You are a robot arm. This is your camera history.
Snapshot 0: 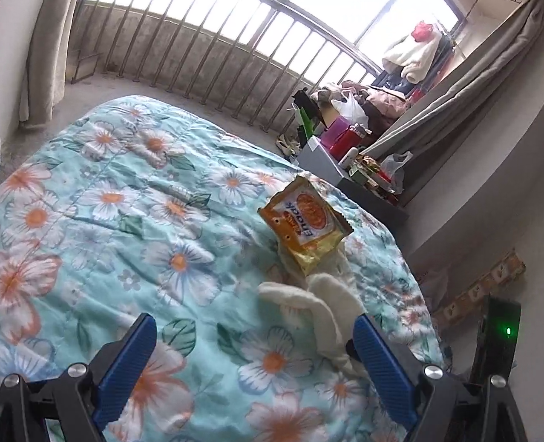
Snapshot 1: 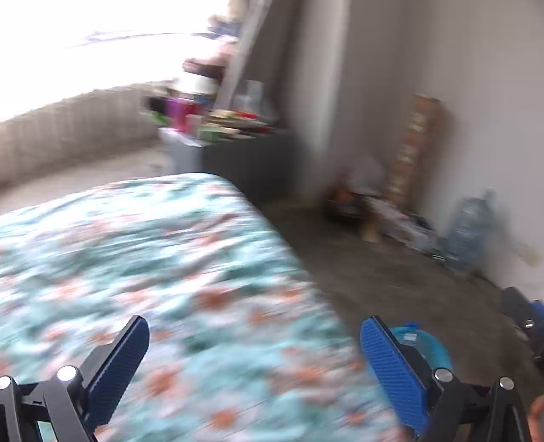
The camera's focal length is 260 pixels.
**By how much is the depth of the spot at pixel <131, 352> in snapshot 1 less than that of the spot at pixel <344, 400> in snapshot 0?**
100 mm

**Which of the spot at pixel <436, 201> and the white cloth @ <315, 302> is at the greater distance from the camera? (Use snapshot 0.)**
the spot at pixel <436, 201>

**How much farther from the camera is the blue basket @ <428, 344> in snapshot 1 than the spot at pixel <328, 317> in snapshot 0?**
376 mm

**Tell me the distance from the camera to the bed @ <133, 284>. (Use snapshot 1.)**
approx. 293 mm

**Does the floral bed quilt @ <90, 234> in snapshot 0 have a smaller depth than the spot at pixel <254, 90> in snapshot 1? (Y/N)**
Y

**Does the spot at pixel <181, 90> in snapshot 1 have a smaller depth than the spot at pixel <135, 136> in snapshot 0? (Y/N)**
N

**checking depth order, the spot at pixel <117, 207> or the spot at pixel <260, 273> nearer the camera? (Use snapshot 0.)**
the spot at pixel <117, 207>

